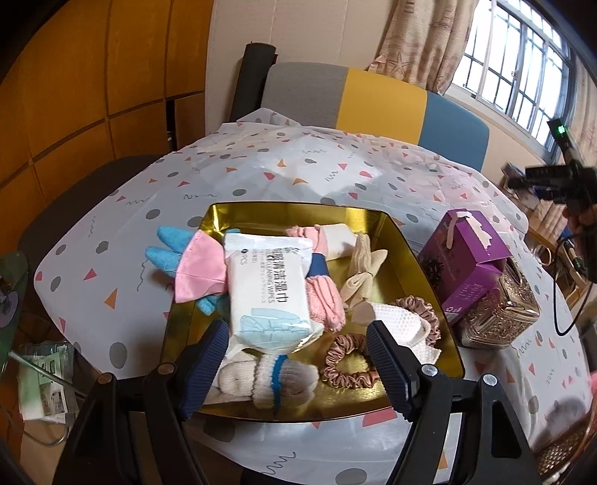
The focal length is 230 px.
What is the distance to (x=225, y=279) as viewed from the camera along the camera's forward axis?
8.01 inches

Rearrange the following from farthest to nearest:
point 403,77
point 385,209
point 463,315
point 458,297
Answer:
point 403,77, point 385,209, point 463,315, point 458,297

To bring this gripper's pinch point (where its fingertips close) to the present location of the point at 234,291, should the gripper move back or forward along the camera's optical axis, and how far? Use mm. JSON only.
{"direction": "forward", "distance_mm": 45}

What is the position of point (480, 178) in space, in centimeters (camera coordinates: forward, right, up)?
(68.0, 76.9, 34.5)

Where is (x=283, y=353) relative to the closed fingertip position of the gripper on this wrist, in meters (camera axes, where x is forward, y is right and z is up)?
(0.046, -0.011, -0.041)

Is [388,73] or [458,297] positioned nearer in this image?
[458,297]

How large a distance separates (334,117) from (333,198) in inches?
26.30

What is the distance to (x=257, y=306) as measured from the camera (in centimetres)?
16.9

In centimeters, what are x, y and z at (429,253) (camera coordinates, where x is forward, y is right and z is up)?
(28.4, 18.7, 1.1)

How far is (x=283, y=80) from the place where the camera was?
83.8cm

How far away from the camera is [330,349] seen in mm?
210

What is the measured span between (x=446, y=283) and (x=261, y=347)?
22.2 cm

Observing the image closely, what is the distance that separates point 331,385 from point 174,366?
169 mm

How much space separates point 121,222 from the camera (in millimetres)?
347

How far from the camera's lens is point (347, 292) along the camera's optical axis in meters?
0.238

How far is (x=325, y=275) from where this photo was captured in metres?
0.233

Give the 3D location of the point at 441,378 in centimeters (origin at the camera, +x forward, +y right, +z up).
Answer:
(6.2, 5.2, -4.2)

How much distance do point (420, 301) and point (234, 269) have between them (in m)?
0.185

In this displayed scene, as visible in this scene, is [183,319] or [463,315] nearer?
[183,319]

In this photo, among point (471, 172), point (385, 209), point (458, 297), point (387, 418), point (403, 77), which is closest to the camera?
point (387, 418)

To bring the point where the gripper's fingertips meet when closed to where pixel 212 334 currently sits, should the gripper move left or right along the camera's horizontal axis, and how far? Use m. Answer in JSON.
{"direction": "left", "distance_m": 0.038}

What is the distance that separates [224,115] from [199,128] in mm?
178

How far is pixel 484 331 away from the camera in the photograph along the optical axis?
0.215 metres

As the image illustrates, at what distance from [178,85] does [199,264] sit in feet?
4.241

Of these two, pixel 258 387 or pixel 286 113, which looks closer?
pixel 258 387

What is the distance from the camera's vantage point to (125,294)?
0.797ft

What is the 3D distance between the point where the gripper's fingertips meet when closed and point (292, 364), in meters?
0.062
